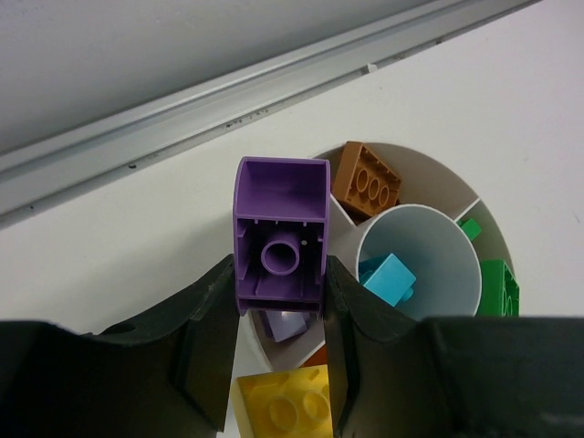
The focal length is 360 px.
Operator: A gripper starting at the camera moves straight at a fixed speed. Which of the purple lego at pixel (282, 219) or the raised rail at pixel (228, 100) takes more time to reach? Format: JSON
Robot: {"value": "the raised rail"}
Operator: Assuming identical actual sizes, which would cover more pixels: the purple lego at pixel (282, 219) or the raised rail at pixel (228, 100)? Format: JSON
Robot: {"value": "the purple lego"}
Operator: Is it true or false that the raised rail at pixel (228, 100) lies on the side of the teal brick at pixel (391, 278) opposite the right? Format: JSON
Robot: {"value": "true"}
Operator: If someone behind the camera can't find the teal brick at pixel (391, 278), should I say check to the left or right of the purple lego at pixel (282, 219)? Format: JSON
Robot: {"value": "right"}
